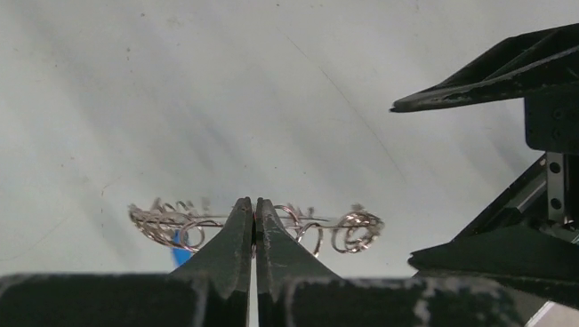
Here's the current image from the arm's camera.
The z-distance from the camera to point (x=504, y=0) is 577 mm.
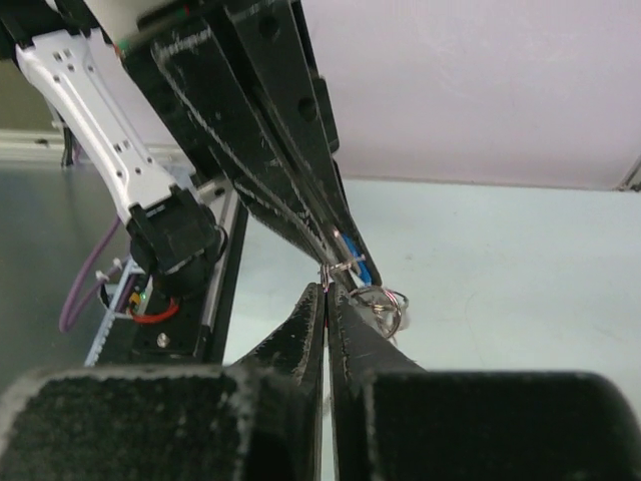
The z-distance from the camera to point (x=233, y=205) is 678 mm.
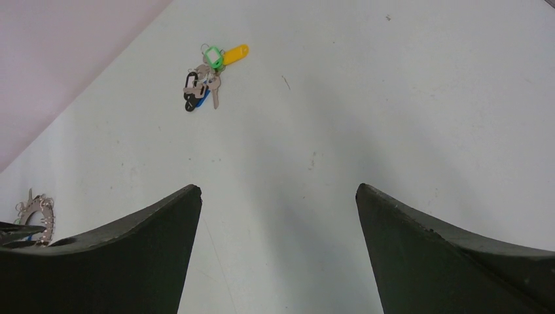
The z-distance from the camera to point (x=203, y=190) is 395 mm.
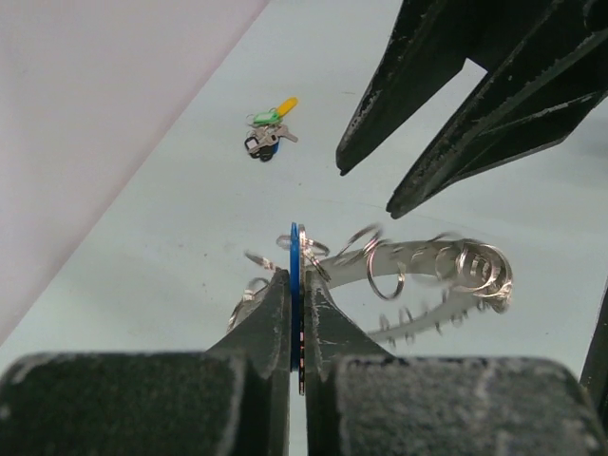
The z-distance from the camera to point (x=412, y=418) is 31 mm.
